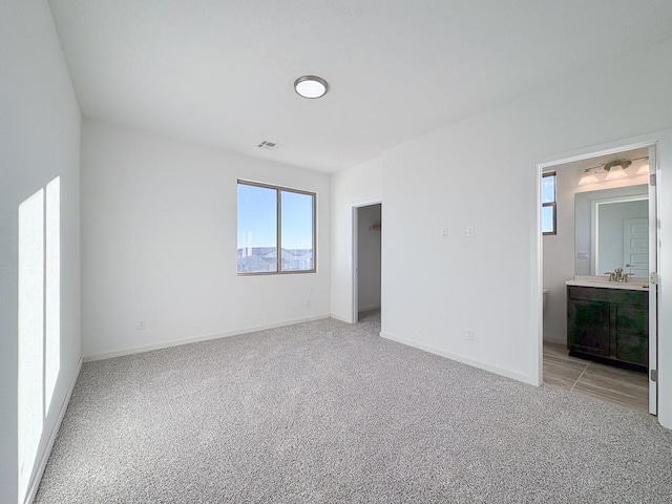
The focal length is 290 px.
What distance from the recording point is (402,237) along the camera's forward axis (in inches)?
157

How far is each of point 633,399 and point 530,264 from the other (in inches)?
52.4

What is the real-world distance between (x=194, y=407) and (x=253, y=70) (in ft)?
9.03

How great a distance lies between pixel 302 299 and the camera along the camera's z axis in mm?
5191

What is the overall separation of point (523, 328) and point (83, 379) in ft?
13.9

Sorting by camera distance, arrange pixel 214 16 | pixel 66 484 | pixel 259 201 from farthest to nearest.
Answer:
1. pixel 259 201
2. pixel 214 16
3. pixel 66 484

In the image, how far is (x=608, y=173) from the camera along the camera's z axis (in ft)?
11.8

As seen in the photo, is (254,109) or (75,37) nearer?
(75,37)

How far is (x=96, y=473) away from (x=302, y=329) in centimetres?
315

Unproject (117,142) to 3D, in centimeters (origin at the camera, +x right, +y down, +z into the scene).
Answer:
(-259, -130, 348)

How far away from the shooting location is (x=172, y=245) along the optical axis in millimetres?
3857

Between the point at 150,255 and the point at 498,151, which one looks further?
the point at 150,255

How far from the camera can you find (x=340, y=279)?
211 inches

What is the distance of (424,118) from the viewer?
3.25 metres

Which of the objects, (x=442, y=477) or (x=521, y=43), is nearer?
(x=442, y=477)

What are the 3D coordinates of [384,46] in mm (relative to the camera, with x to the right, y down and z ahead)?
(352, -1479, 2121)

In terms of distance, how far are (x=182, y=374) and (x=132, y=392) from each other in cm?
45

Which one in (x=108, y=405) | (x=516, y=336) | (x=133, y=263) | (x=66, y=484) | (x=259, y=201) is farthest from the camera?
(x=259, y=201)

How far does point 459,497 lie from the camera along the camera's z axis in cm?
147

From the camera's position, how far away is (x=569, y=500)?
4.77 feet

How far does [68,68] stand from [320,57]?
2.05 meters

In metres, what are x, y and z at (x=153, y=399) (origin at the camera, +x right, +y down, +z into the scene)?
(-1.52, 1.23, 2.46)

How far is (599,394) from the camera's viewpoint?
2555mm
